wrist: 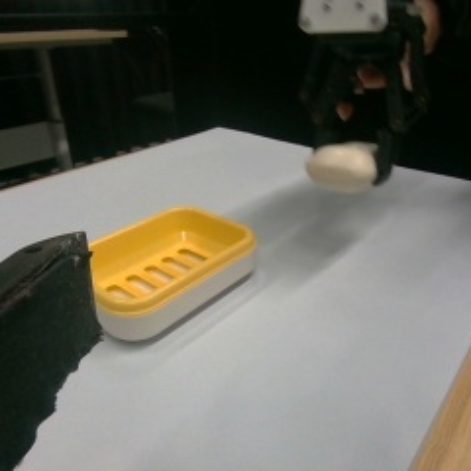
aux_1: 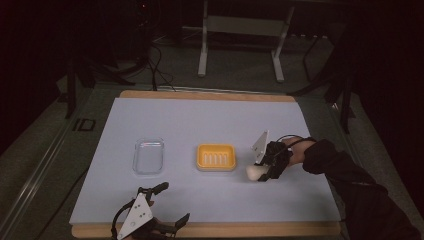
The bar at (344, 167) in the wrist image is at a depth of 298 millimetres.
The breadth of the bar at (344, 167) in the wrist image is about 34 millimetres.
